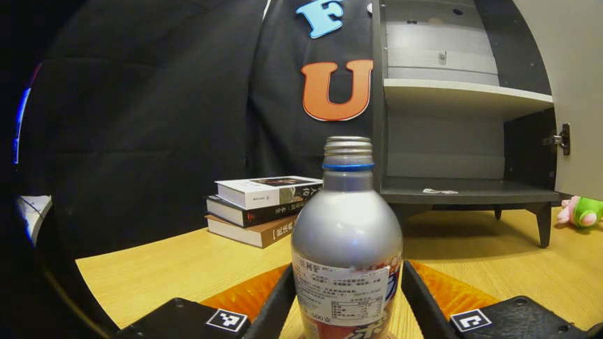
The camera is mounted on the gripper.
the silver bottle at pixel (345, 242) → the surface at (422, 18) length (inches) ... 31
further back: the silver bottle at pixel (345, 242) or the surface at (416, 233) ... surface at (416, 233)
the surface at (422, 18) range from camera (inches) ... 19
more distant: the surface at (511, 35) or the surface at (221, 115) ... surface at (221, 115)
